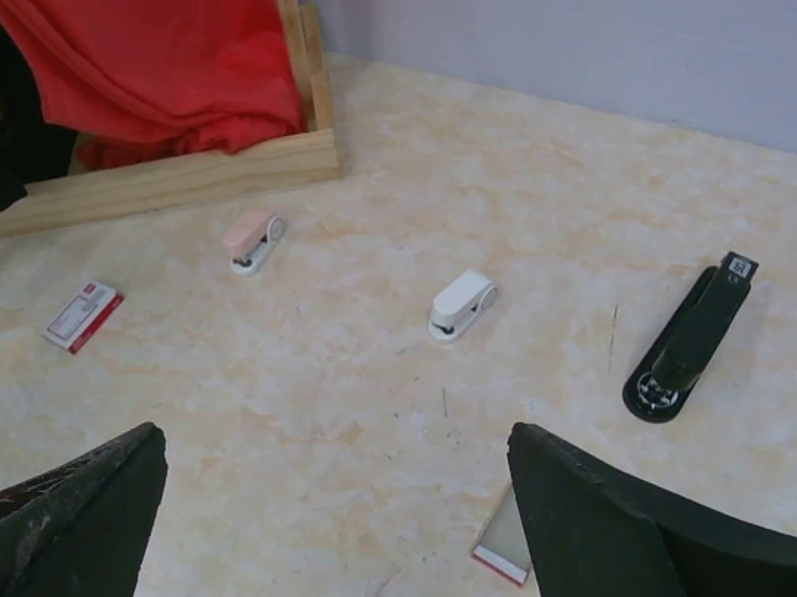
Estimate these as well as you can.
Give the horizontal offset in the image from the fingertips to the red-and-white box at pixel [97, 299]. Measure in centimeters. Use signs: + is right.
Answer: -22.9
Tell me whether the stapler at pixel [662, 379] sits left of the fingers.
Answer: No
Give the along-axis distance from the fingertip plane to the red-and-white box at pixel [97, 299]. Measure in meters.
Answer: 0.296
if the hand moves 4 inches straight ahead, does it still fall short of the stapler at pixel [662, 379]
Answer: Yes
